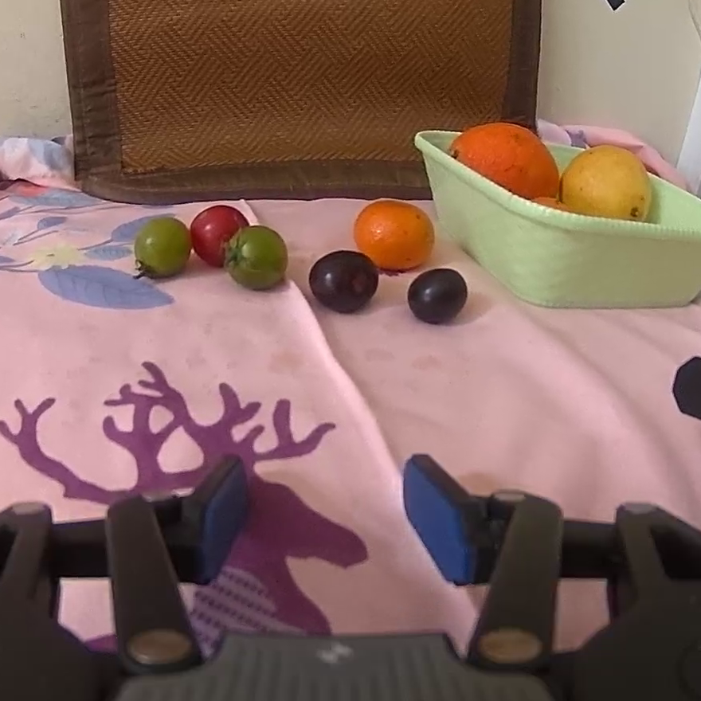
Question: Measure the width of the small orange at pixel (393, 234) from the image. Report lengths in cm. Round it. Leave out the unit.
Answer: 4

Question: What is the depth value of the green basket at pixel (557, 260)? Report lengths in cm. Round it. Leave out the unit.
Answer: 26

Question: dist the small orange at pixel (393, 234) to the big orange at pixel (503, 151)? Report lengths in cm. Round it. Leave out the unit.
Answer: 10

